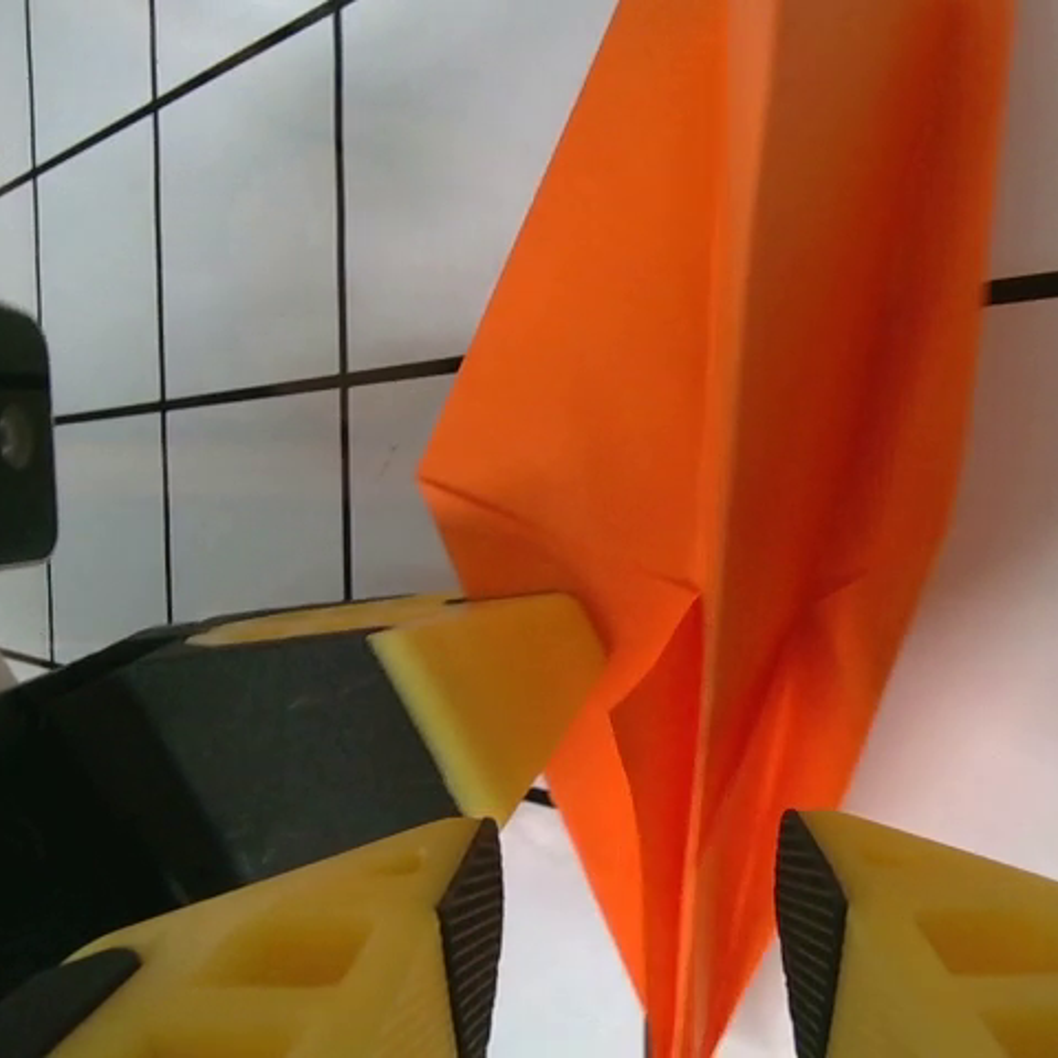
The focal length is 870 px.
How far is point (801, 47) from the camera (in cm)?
11.9
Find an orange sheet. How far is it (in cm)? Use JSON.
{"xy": [702, 428], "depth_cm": 13.8}
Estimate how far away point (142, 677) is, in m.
0.120
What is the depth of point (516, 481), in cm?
14.6
